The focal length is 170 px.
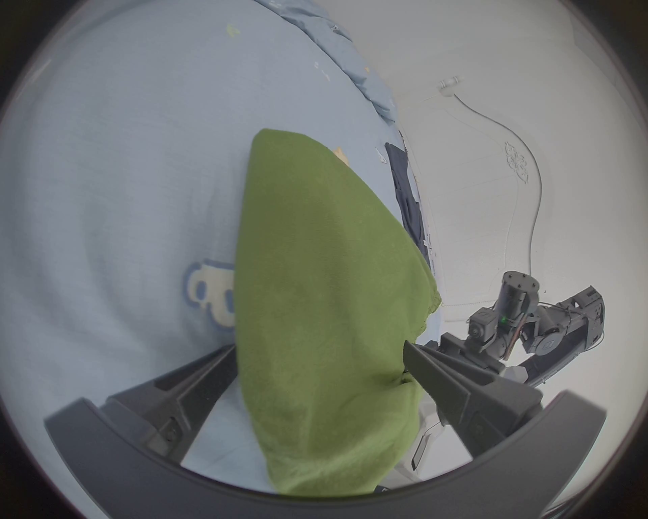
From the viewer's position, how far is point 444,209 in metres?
0.73

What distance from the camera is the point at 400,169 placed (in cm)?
48.7

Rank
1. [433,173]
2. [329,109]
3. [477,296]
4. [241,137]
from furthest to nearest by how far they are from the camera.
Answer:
[433,173] → [477,296] → [329,109] → [241,137]

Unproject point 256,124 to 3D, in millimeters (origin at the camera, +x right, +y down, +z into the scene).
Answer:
(-51, -103, 107)

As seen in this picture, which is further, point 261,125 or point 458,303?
point 458,303

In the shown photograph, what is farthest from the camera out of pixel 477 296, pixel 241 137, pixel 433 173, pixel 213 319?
pixel 433 173

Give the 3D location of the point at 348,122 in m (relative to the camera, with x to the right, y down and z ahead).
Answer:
(0.043, -0.240, 0.256)

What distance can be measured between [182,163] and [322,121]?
0.19 m

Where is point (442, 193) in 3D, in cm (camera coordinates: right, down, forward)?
(59.5, -33.5, 74.1)

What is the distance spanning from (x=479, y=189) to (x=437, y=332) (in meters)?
0.68

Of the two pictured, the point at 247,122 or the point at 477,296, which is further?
the point at 477,296

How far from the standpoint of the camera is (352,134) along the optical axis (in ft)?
0.84

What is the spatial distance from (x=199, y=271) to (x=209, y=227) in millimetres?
22

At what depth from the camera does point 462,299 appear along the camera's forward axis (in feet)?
2.15

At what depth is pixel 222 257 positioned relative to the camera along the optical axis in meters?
0.08

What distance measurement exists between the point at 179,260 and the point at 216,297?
2.4 cm

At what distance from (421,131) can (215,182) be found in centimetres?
119.2

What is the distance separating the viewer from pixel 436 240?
2.499ft

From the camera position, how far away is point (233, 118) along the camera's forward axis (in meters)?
0.09

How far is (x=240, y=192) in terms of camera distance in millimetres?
93

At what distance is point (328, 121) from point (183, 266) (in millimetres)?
246

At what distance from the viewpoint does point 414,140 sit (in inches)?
32.69

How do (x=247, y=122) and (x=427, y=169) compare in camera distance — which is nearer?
(x=247, y=122)
